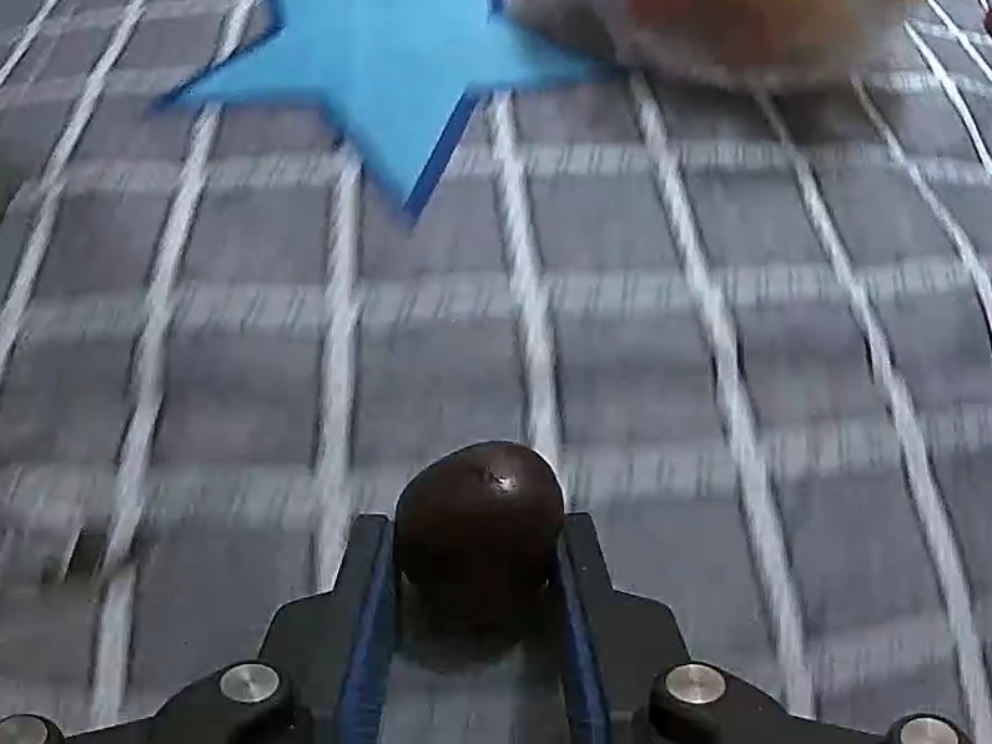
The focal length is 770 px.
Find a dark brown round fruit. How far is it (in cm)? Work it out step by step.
Pixel: (479, 524)
Opposite edges: (394, 531), (557, 547)
Size in the image = sqrt((557 - 394)^2 + (547 - 531)^2) = 164 px
True size ≈ 2.4 cm
Distance = focal length * true size / size in the image = 770 * 2.4 / 164 = 11.3 cm
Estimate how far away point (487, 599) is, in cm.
11.3
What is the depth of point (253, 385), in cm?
14.6
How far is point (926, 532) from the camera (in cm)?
13.3
